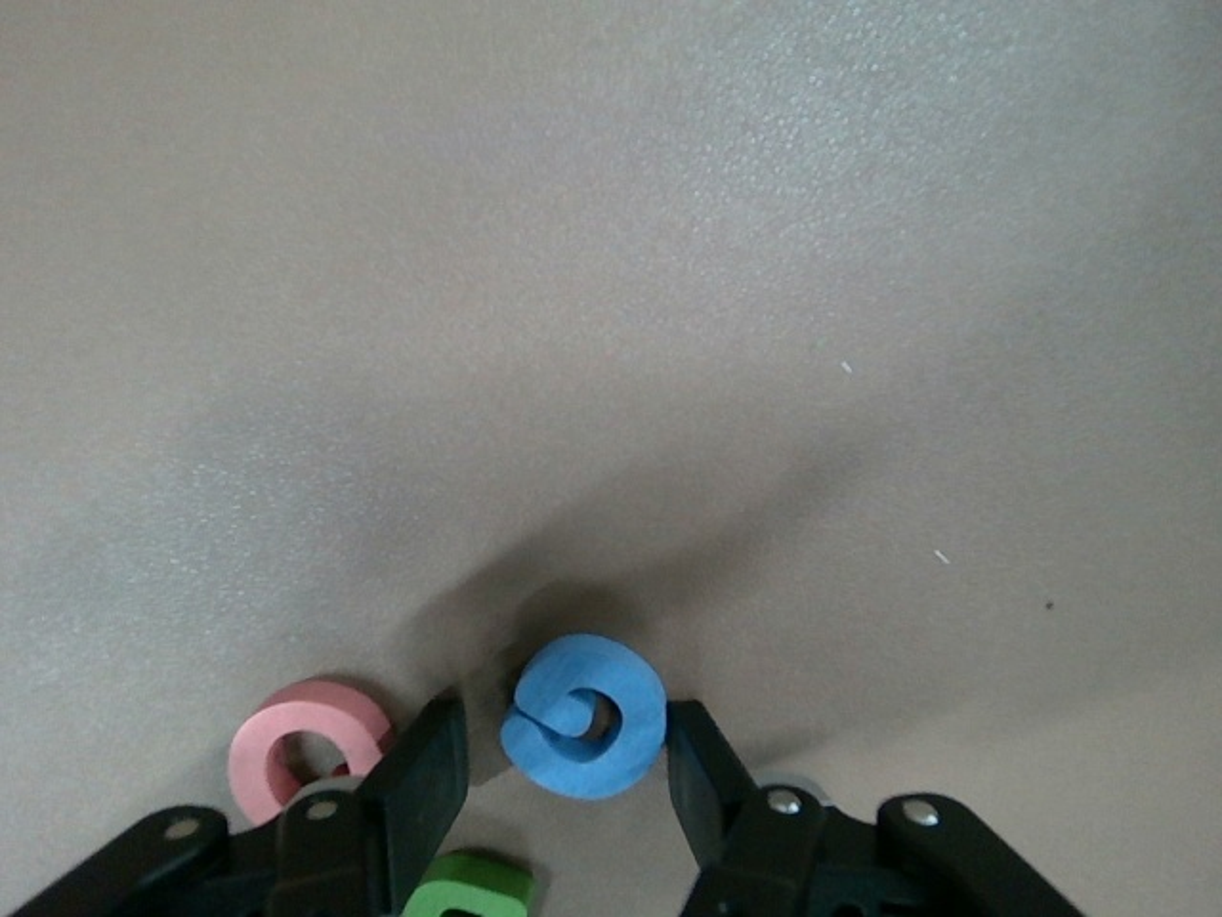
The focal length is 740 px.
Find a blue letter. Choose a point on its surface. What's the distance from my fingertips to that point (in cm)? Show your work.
Where the fingertips would meet: pixel (566, 730), depth ≈ 16.4 cm
Blue letter: pixel (587, 719), depth ≈ 14.5 cm
Forward = object depth - fingertip depth = 14.5 - 16.4 = -1.9 cm
Right of the fingertips ≈ 0.5 cm
Down from the fingertips ≈ -0.9 cm
Straight-line distance = √(forward² + right² + down²) = √((-1.9)² + 0.5² + (-0.9)²) = 2.2 cm
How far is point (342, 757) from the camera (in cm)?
15.5
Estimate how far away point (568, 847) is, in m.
0.158
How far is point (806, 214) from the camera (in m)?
0.134
